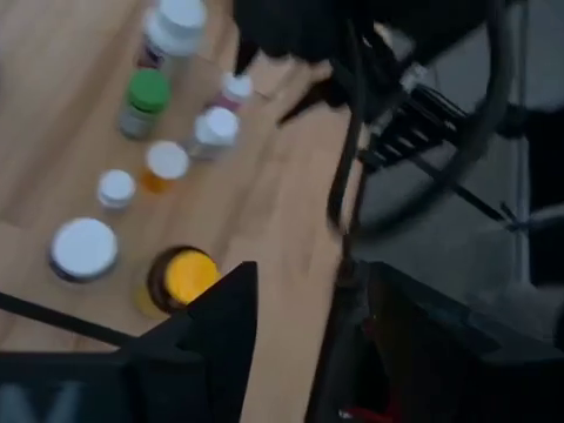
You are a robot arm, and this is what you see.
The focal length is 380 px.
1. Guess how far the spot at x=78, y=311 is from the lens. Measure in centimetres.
44.1 centimetres.
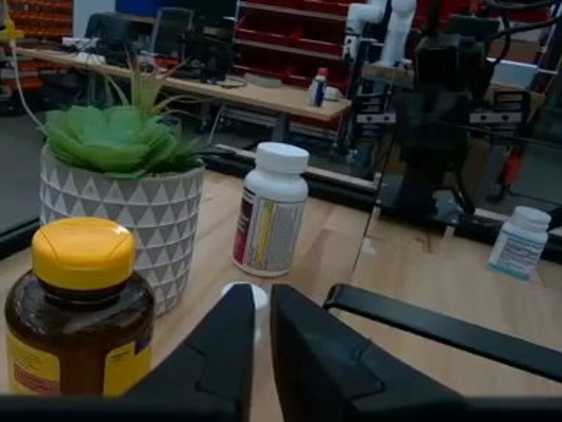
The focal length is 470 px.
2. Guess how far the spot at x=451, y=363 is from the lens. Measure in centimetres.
33.9 centimetres.
